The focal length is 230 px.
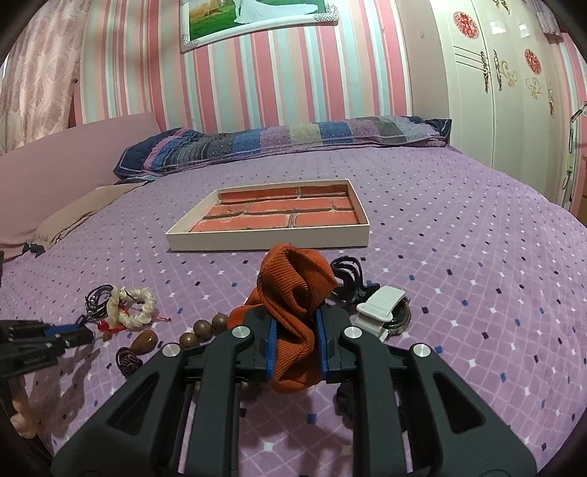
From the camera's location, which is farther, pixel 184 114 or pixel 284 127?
pixel 184 114

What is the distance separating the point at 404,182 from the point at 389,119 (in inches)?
39.53

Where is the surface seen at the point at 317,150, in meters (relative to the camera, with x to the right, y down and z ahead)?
(0.125, -0.429, 1.115)

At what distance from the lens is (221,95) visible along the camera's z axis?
1.58m

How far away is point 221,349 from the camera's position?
6.8cm

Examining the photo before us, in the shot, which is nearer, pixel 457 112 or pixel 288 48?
pixel 457 112

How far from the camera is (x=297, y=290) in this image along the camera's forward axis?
0.10 m

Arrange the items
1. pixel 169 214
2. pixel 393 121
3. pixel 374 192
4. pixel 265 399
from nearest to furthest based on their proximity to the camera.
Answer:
pixel 265 399 < pixel 374 192 < pixel 169 214 < pixel 393 121

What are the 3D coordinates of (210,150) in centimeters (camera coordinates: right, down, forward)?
(-47.8, -48.2, 119.5)

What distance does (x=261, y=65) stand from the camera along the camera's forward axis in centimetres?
144.1

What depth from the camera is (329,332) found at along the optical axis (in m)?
0.08

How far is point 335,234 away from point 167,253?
0.29 metres

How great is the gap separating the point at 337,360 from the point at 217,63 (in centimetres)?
211.1

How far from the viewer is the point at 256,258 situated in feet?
1.03

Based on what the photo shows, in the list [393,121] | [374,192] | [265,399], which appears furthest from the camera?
[393,121]

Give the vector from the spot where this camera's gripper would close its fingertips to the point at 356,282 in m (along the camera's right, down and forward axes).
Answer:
(0.057, 0.008, 0.070)

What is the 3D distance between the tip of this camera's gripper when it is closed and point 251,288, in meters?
0.14

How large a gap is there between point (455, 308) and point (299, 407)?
0.18m

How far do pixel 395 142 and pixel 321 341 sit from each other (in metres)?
1.28

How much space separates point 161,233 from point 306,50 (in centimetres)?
174.7

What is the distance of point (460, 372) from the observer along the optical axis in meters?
0.12

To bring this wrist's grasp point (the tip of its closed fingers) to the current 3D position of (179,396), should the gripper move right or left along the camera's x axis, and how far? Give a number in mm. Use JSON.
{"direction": "left", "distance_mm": 38}

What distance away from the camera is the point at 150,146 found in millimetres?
1342

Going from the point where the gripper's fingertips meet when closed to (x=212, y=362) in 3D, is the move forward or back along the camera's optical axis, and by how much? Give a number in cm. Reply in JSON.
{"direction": "back", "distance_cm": 6.8}

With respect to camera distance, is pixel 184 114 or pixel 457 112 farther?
pixel 184 114

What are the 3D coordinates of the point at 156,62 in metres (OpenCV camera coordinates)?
(-1.297, -1.632, 1.388)

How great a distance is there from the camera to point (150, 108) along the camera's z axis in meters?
1.62
